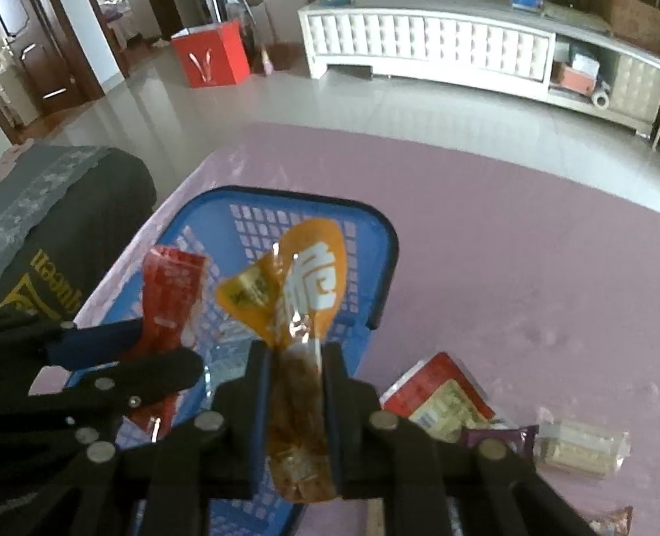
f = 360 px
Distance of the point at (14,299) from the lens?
43.8cm
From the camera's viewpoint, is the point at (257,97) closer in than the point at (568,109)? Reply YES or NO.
NO
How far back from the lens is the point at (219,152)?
51.0cm
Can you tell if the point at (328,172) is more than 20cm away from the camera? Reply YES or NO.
YES
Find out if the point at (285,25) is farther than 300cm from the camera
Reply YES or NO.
NO
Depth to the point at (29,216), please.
52.4cm
